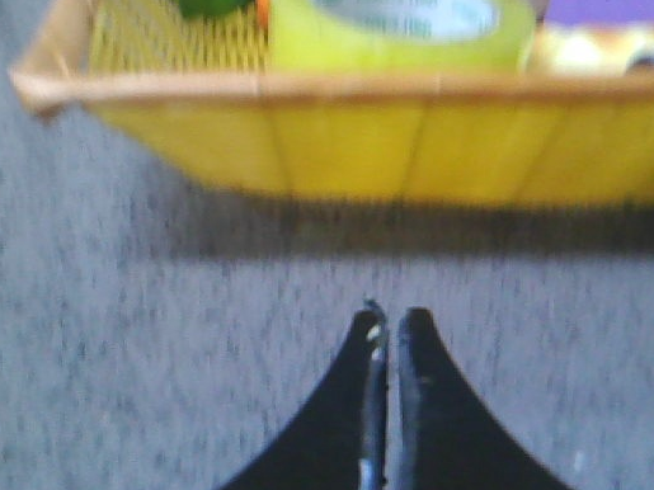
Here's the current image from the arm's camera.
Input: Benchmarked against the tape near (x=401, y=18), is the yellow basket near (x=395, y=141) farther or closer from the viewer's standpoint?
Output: Closer
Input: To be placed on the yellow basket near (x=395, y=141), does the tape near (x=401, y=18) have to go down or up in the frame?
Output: Down
